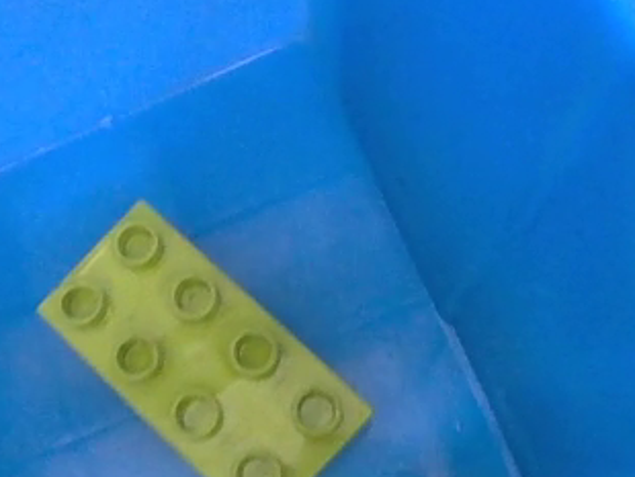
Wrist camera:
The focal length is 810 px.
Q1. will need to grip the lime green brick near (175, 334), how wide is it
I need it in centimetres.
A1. Approximately 3.1 centimetres.

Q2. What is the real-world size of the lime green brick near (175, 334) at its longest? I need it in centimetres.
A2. Approximately 6.3 centimetres.

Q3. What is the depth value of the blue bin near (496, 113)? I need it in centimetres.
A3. Approximately 10.0 centimetres.

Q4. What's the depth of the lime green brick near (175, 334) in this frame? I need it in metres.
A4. Approximately 0.158 metres.

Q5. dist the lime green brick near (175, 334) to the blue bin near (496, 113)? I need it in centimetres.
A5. Approximately 7.7 centimetres.

